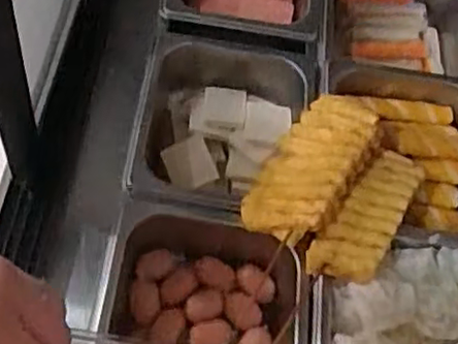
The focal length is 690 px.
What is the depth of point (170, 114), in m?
0.601
